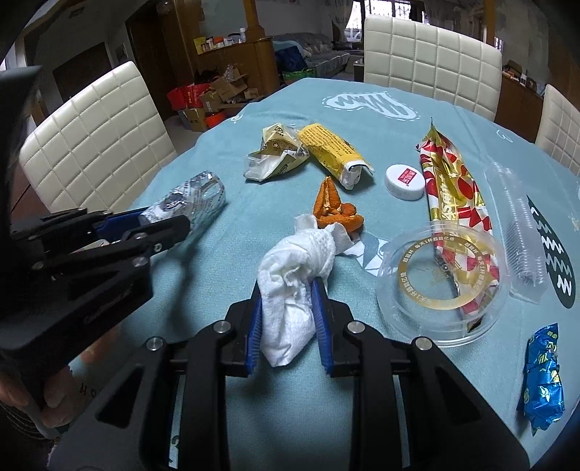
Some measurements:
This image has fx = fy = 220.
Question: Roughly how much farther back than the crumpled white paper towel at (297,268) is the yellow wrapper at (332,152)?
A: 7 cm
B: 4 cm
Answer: A: 7 cm

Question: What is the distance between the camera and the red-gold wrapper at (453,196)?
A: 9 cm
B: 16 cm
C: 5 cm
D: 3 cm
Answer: B: 16 cm

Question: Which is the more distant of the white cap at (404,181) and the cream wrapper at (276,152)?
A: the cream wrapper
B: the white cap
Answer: A: the cream wrapper

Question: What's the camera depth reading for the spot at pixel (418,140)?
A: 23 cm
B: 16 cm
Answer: A: 23 cm

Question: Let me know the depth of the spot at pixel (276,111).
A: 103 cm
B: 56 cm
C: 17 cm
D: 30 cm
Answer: D: 30 cm

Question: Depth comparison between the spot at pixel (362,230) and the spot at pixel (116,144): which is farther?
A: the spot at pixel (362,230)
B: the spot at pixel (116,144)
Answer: B: the spot at pixel (116,144)

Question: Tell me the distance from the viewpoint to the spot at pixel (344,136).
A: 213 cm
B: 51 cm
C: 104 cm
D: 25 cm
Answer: D: 25 cm

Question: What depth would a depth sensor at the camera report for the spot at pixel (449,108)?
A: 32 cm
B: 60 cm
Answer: A: 32 cm

